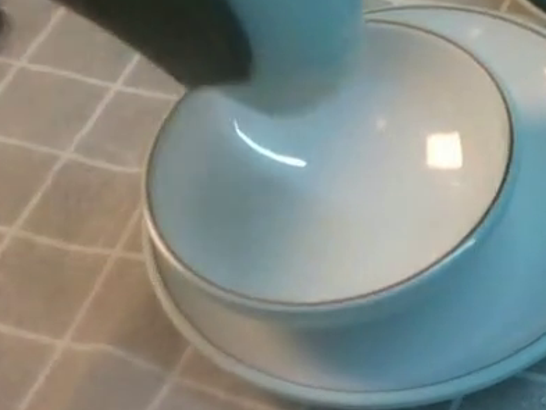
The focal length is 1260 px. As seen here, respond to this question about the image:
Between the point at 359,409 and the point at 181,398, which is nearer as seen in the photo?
the point at 359,409

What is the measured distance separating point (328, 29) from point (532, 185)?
0.12 meters

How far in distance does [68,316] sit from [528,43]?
0.20 m

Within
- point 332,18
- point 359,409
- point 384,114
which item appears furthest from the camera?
point 384,114

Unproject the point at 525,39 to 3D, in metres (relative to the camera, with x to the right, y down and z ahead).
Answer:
(0.097, -0.065, 0.481)

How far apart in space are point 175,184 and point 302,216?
46mm

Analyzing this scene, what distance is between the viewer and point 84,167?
0.52m

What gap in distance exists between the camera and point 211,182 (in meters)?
0.44

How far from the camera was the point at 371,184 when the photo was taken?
42.5 cm

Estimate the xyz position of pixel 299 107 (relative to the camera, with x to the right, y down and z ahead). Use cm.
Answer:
(0.8, -3.1, 41.2)

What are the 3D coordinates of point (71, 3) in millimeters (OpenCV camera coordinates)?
(-51, -52, 343)

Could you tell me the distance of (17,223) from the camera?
1.674 feet

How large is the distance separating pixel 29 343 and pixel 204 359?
0.07 metres

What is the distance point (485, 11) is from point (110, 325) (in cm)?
18.6

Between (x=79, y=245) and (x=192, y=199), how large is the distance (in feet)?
0.25

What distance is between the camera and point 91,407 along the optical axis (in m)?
0.45

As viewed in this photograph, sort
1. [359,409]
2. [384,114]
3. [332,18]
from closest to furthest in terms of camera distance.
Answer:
[332,18]
[359,409]
[384,114]

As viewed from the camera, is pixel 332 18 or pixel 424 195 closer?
pixel 332 18

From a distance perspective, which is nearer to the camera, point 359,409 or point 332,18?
point 332,18

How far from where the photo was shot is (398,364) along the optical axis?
0.41m

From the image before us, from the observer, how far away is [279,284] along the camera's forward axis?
0.41 metres

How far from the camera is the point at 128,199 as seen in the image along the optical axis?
504 mm

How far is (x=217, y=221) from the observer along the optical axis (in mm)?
429
